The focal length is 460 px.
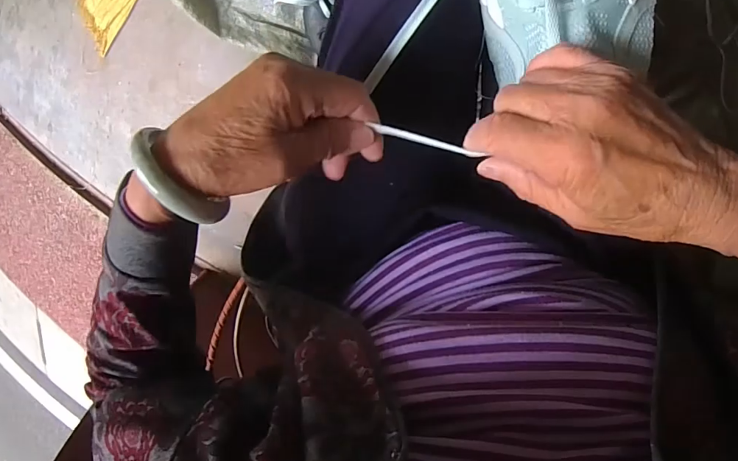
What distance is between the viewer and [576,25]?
0.731 ft

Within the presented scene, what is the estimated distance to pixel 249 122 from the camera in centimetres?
22.1

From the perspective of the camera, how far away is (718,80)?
1.893 ft

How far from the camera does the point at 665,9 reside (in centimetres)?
55.1

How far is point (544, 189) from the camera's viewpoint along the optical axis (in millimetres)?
215

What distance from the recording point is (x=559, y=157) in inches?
7.08

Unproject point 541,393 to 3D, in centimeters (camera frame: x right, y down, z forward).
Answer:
(8.3, 8.6, 21.0)

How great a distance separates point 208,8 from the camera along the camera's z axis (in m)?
0.704

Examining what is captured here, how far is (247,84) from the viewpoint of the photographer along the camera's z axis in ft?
0.741

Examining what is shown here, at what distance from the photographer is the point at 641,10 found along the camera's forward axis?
0.731ft

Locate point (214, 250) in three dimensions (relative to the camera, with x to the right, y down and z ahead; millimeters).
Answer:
(-330, 45, 920)

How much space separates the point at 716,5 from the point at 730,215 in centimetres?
65.6

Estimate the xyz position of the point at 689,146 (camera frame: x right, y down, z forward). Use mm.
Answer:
(149, -40, 172)

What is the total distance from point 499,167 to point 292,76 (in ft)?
0.392
